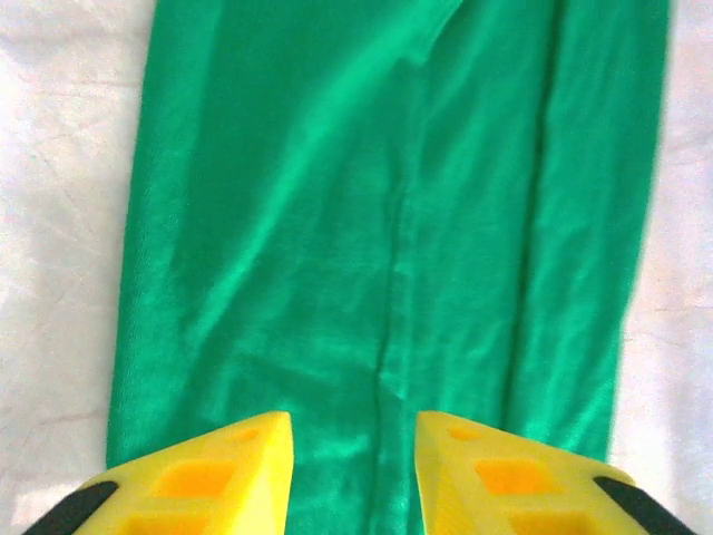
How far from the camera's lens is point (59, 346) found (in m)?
0.124

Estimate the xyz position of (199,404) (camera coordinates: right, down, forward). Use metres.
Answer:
(-0.048, 0.044, 0.141)

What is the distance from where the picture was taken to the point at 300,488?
0.531ft

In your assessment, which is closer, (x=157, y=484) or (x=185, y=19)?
(x=157, y=484)

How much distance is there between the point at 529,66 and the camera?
20.1cm

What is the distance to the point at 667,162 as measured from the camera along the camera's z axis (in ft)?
0.906

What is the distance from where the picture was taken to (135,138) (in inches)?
5.06

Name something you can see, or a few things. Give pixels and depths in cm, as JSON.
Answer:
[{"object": "green t-shirt", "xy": [390, 223], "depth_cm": 17.1}]

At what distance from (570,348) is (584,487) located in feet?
0.636

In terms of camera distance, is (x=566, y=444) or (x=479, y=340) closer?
(x=479, y=340)

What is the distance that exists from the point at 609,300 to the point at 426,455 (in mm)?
215

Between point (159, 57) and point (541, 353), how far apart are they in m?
0.209

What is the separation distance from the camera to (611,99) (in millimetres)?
234

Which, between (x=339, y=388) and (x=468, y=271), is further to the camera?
(x=468, y=271)

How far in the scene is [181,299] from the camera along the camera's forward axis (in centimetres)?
13.6

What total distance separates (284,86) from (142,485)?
0.123 m

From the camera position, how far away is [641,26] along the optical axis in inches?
9.58

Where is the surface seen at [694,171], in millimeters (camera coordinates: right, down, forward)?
(235, -67, 295)
